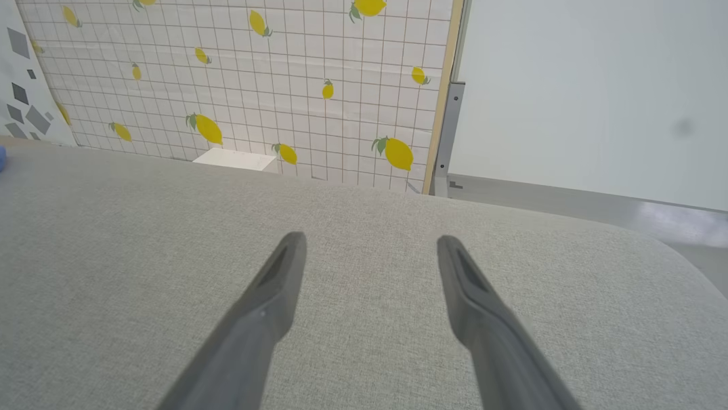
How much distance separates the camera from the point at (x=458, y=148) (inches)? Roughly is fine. 42 in
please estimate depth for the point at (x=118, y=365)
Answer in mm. 224 mm
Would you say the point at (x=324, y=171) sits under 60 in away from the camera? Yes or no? Yes
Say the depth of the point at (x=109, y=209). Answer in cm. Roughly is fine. 37 cm
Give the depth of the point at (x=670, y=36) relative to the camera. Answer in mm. 815 mm
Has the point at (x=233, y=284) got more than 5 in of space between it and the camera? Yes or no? Yes
